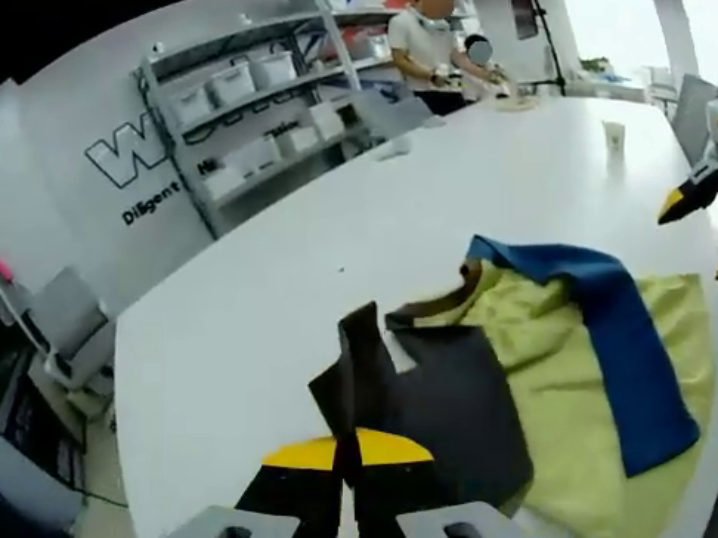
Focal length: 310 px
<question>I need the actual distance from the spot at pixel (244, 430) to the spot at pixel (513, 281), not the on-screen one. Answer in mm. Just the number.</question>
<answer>366</answer>
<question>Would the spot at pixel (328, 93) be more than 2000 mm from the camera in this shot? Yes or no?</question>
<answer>yes</answer>
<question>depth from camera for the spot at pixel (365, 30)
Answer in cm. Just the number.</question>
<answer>285</answer>
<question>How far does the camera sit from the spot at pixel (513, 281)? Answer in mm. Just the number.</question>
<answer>355</answer>
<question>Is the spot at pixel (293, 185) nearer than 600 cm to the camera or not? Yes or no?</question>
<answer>yes</answer>
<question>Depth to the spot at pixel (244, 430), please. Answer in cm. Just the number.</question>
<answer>31</answer>
